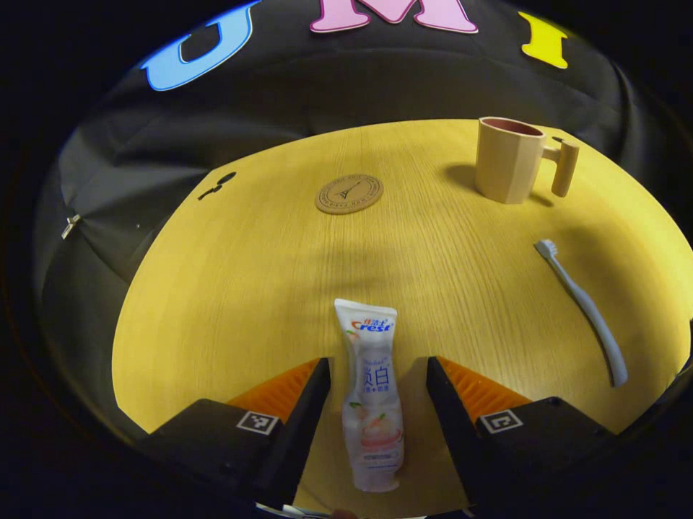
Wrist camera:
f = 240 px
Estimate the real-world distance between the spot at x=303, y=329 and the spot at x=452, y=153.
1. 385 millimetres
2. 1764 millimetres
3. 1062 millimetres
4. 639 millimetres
1
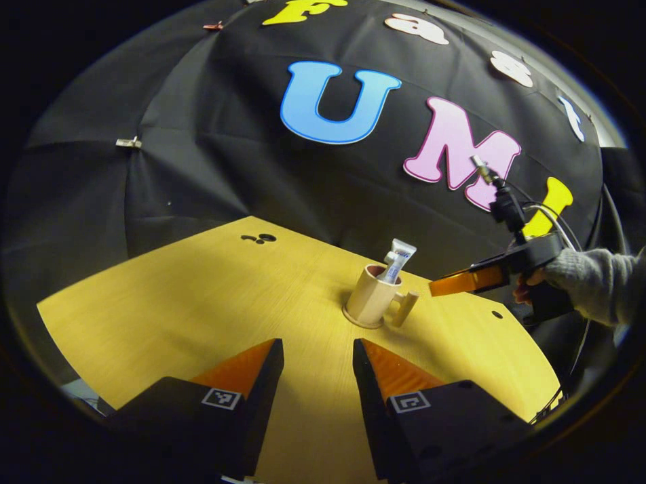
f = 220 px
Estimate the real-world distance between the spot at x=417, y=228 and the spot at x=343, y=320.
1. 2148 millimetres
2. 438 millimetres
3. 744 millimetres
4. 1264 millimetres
2
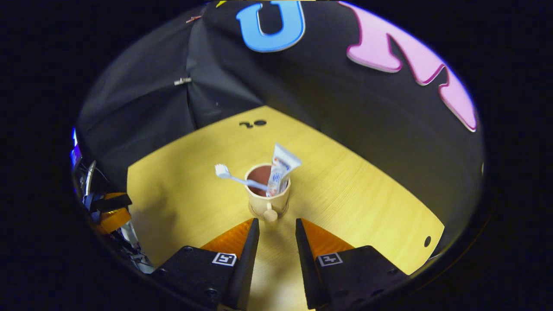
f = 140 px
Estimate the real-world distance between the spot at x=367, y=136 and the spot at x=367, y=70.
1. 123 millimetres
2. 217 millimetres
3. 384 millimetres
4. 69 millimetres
2
